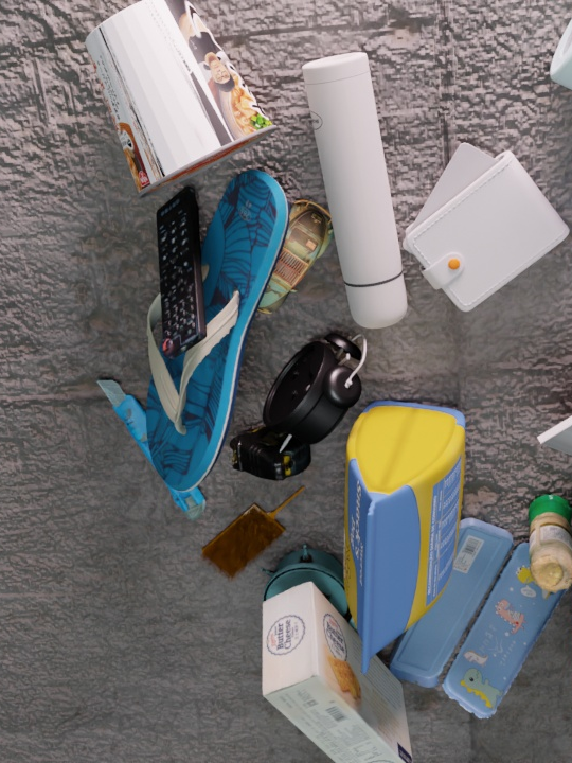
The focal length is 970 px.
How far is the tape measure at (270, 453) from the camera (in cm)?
90.6
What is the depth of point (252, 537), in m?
0.97
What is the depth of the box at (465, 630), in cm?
99.2
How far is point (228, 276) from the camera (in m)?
0.81
